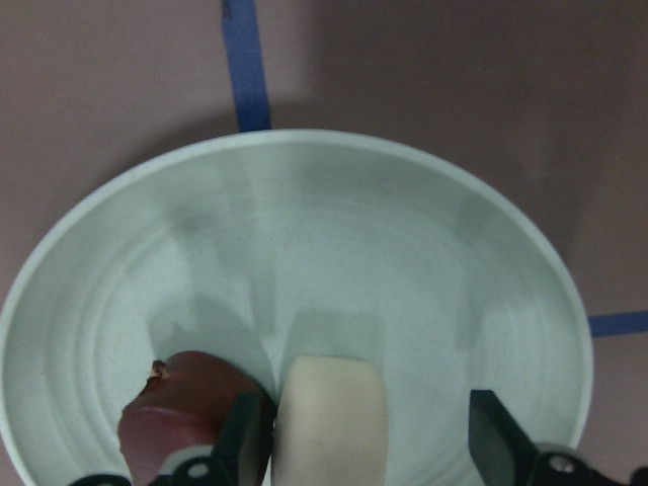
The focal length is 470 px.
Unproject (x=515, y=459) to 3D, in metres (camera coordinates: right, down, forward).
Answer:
(0.046, 0.053, 0.114)

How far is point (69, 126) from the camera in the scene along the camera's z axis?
143mm

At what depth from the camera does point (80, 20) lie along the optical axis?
13.3cm

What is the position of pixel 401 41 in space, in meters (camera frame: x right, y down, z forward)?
(0.022, -0.060, 0.139)

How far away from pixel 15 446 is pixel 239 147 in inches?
5.07

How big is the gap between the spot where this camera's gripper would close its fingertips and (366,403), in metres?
0.013

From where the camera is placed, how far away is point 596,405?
7.69 inches

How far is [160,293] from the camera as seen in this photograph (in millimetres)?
162

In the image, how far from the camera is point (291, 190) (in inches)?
5.81

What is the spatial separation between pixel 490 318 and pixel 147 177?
0.124 m

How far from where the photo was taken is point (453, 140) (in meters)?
0.151

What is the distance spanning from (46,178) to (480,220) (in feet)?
0.450

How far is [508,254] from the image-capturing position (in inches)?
5.89

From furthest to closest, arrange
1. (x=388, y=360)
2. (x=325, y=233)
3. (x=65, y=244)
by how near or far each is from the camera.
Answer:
(x=388, y=360)
(x=325, y=233)
(x=65, y=244)

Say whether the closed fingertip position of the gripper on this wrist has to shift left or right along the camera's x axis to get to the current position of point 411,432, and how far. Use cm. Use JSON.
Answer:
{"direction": "right", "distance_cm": 2.2}

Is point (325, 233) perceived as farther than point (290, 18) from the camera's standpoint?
Yes

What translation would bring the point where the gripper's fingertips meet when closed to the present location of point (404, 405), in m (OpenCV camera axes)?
(0.018, 0.006, 0.025)

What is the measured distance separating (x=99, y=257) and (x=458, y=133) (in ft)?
0.395

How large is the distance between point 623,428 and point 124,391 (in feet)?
0.679

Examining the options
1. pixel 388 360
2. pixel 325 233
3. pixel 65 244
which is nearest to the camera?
pixel 65 244

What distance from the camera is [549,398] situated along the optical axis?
0.169 meters

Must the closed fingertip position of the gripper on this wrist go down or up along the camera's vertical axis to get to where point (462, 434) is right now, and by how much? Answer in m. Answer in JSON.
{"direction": "down", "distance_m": 0.020}

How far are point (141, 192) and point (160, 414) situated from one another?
6.6cm

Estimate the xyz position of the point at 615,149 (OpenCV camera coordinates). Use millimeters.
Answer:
(95, -31, 155)

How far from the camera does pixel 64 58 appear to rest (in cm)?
13.6

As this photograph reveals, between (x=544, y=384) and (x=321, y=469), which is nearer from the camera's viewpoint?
(x=321, y=469)

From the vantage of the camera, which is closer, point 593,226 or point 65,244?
point 65,244
